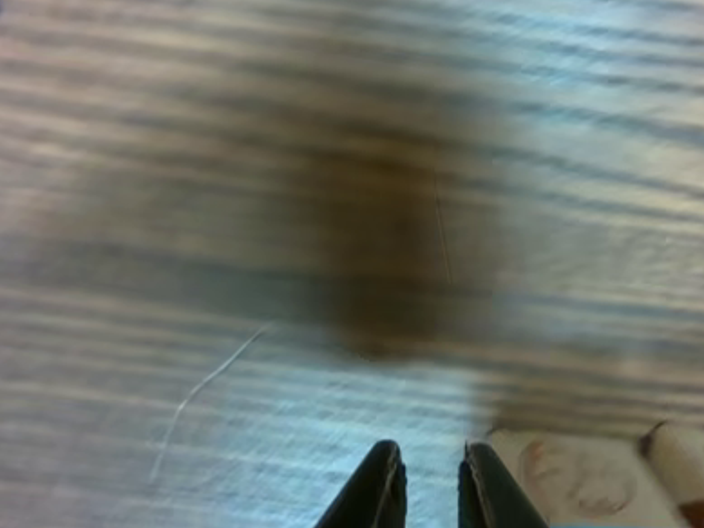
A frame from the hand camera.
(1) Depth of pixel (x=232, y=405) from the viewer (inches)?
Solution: 4.8 inches
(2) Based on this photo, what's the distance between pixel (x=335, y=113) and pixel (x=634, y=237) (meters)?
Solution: 0.060 meters
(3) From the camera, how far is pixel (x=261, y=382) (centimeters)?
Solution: 12.0 centimeters
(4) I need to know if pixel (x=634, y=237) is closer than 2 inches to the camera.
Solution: nope
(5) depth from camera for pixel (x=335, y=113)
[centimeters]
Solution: 10.7 centimeters
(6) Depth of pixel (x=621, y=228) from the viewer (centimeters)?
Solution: 10.5 centimeters
